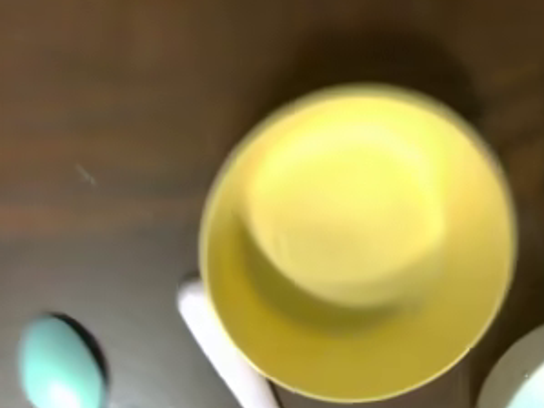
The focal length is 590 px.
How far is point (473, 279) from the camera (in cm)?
24.1
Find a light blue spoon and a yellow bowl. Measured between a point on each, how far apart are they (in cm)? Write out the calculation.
Light blue spoon: at (62, 379), depth ~ 25.9 cm
Yellow bowl: at (357, 243), depth ~ 26.4 cm
Difference across the image ~ 14.3 cm
Depth difference = 26.4 - 25.9 = 0.5 cm
Distance = sqrt(difference across the image**2 + depth difference**2) = sqrt(14.3**2 + 0.5**2) = 14.3 cm
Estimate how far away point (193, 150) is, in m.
0.249
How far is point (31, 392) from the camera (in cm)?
26.1
